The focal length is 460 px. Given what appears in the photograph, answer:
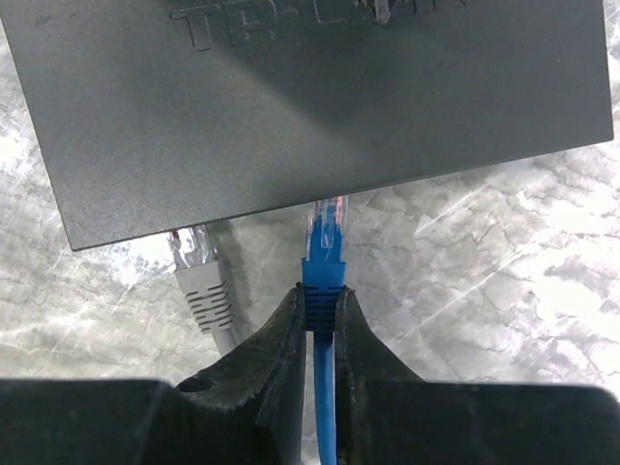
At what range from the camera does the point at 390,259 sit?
0.158m

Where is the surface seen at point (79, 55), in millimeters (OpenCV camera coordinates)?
(-58, -44, 120)

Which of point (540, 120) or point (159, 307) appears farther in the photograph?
point (159, 307)

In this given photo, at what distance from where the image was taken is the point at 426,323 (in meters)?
0.162

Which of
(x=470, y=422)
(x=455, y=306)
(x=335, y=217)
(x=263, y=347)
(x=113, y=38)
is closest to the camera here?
(x=470, y=422)

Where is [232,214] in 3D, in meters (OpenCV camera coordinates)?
(-0.021, -0.005, 0.128)

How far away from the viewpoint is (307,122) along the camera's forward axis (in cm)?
12.6

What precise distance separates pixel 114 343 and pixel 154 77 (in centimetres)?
8.8

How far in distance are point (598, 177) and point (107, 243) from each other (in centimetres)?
16.3

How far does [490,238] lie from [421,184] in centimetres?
3.2

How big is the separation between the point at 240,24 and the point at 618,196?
0.142 m

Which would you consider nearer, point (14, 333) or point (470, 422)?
point (470, 422)

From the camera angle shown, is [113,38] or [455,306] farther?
[455,306]

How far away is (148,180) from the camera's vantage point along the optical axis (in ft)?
0.410

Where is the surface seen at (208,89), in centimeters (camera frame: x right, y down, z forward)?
(-2.6, -3.7, 12.3)

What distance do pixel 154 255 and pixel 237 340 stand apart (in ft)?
0.129

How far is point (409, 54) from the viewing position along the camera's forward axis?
125 mm

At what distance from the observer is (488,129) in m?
0.129

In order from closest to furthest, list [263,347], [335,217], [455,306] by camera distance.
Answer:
[263,347]
[335,217]
[455,306]

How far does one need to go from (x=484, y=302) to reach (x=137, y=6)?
0.141 meters

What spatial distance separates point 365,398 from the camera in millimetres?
33

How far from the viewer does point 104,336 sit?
0.156 m

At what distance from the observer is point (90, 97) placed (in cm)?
12.1
